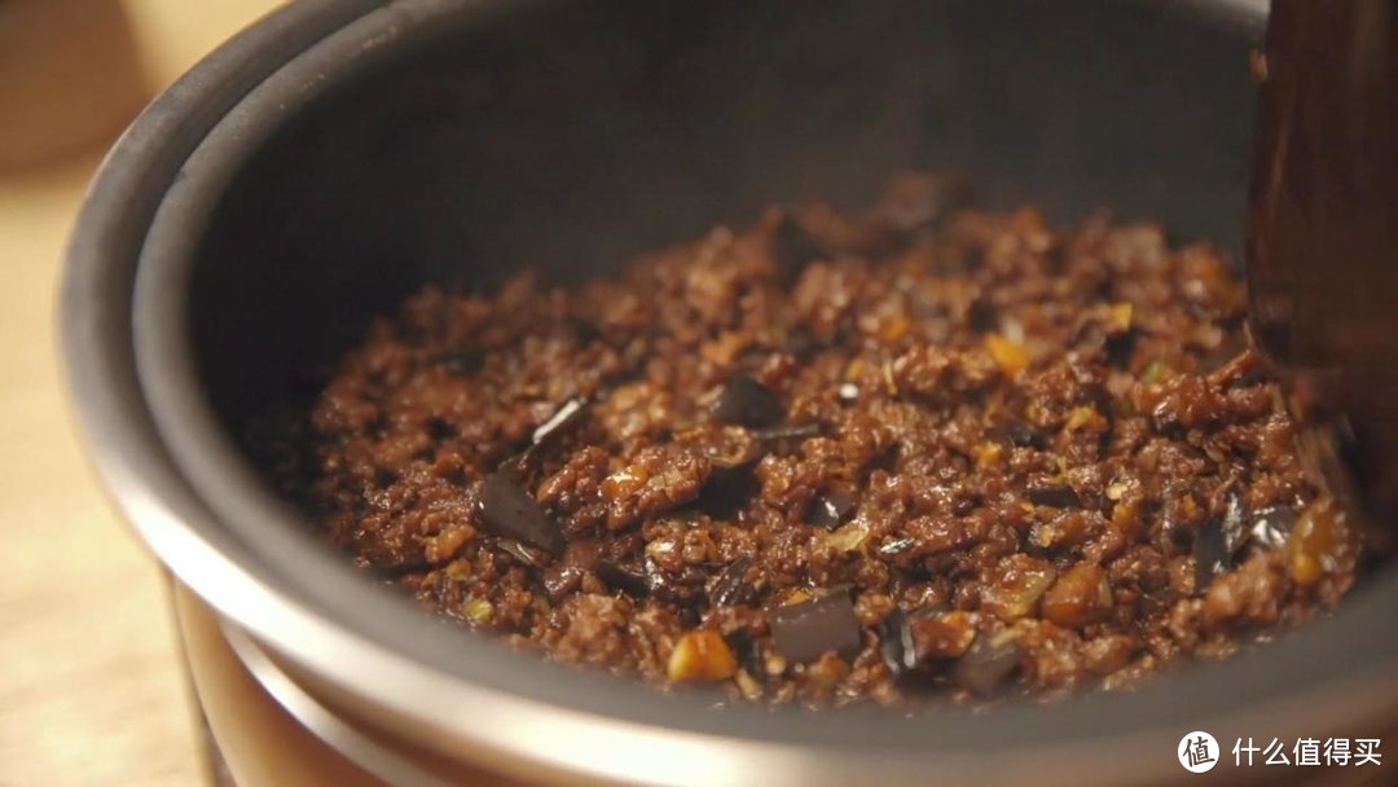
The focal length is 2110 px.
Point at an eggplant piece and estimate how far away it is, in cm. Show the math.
Pixel: (817, 628)
Opposite edges: (772, 633), (858, 623)
Size in the image = √((858 − 772)² + (633 − 623)²) = 87 px
Physical size ≈ 1.4 cm
Distance = focal length × physical size / size in the image = 2110 × 1.4 / 87 = 34.0 cm
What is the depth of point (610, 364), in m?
0.42
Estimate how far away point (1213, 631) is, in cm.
33.3
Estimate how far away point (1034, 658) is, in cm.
33.2
